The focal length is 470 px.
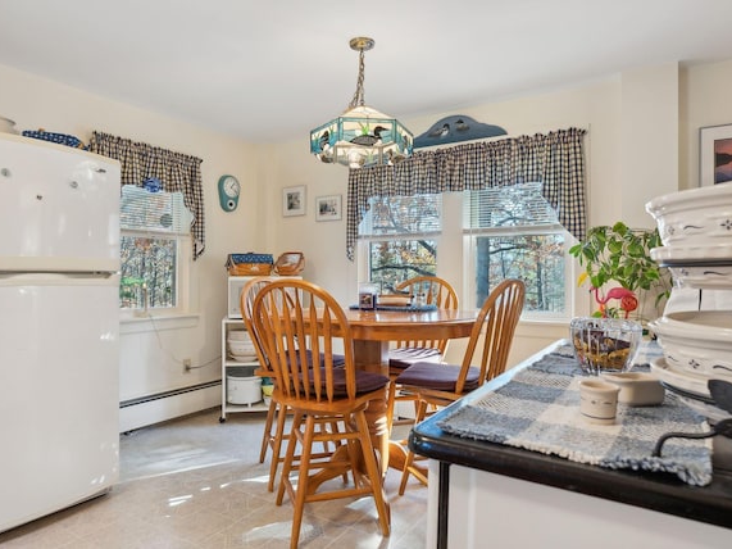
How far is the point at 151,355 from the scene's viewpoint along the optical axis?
3502mm

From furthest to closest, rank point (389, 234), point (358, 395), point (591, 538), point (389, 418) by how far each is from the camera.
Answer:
1. point (389, 234)
2. point (389, 418)
3. point (358, 395)
4. point (591, 538)

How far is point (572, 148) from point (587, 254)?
78cm

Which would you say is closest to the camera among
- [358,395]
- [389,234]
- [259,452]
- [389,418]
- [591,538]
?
[591,538]

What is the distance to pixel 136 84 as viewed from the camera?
303cm

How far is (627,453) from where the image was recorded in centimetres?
54

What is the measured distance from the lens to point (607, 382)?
27.6 inches

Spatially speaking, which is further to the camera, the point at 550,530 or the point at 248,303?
the point at 248,303

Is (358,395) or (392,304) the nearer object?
(358,395)

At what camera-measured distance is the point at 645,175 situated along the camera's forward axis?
9.44ft

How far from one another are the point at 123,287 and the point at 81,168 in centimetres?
139

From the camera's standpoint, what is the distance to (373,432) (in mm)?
2275

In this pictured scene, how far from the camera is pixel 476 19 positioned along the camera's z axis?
2.31m

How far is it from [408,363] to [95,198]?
5.86ft

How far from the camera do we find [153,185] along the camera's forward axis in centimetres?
341

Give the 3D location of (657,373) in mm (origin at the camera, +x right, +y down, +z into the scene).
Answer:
(349, 119, 574)

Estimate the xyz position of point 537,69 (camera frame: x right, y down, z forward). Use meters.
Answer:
(1.05, -1.25, 2.90)

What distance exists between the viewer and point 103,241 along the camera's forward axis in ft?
7.52

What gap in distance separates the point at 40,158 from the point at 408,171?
7.96 feet

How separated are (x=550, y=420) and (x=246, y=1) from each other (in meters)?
2.20

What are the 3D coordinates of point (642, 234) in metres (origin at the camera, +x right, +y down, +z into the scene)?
(1.64, -0.24, 2.83)

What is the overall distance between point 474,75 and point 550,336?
5.84ft
